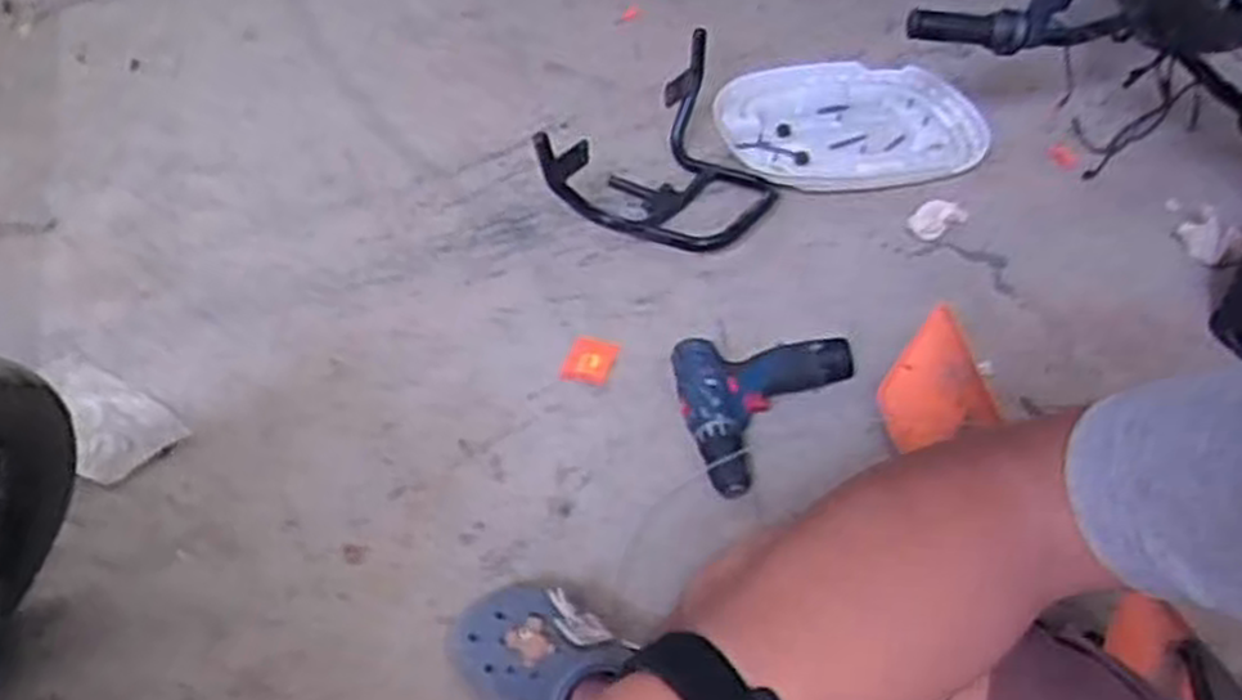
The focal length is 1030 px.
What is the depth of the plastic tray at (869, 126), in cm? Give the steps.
Endpoints: (716, 126), (989, 126)
Physical size ≈ 38.5 cm
Apparent size = 989 − 716 = 273 px
Distance = focal length × physical size ÷ apparent size = 1030 × 38.5 ÷ 273 = 145.3 cm
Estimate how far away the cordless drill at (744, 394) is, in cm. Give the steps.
Endpoints: (673, 373), (854, 373)
Physical size ≈ 18.7 cm
Apparent size = 854 − 673 = 181 px
Distance = focal length × physical size ÷ apparent size = 1030 × 18.7 ÷ 181 = 106.4 cm
